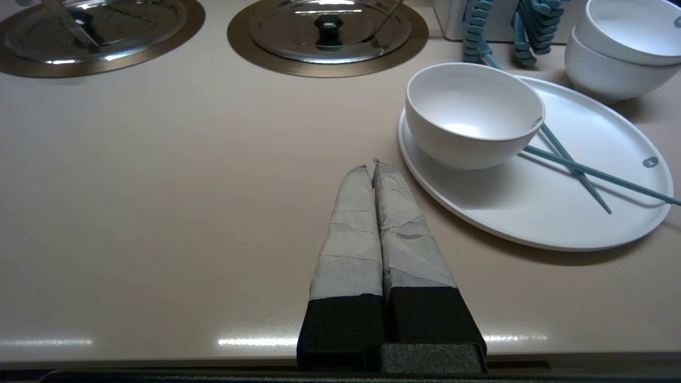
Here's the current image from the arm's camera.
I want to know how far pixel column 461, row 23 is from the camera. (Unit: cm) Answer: I'd estimate 48.4 centimetres.
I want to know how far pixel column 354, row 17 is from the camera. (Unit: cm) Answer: I'd estimate 54.9 centimetres.
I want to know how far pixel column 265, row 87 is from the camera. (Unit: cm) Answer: I'd estimate 42.3 centimetres.
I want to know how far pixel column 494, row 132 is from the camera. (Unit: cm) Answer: I'd estimate 32.6 centimetres.
